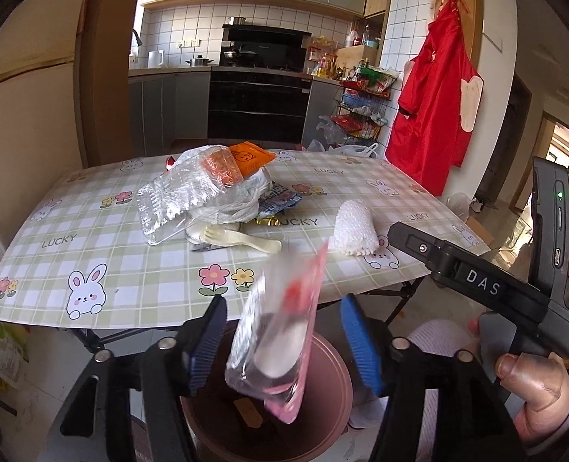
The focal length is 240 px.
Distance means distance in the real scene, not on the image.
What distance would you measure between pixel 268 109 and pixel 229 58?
0.67 meters

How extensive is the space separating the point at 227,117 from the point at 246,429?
2240 mm

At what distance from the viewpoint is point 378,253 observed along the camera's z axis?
1.297 feet

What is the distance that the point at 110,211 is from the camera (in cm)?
38.0

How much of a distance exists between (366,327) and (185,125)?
234.0cm

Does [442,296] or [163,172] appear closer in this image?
[163,172]

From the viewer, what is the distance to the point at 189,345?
74 mm

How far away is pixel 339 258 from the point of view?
1.212 ft

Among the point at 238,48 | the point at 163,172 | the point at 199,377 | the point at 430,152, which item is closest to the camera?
the point at 199,377

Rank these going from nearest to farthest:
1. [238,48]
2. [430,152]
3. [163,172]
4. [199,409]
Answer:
[199,409] → [163,172] → [430,152] → [238,48]

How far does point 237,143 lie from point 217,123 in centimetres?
28.3

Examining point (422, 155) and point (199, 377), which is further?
point (422, 155)

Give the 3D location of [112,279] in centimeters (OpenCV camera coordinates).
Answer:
(-24.4, 6.8, 26.2)

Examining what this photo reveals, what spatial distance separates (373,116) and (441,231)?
4.309 feet

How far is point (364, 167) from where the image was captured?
0.76m

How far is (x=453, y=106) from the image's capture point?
703 mm

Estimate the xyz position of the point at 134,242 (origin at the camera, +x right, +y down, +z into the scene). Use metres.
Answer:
(-0.245, 0.018, 0.327)

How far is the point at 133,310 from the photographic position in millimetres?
235

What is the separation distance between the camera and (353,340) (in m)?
0.10

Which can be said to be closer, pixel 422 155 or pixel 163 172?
pixel 163 172

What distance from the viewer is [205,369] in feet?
0.25

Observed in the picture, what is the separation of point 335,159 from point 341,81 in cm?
126.4

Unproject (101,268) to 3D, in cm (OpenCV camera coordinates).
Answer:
(-27.7, 5.4, 27.2)
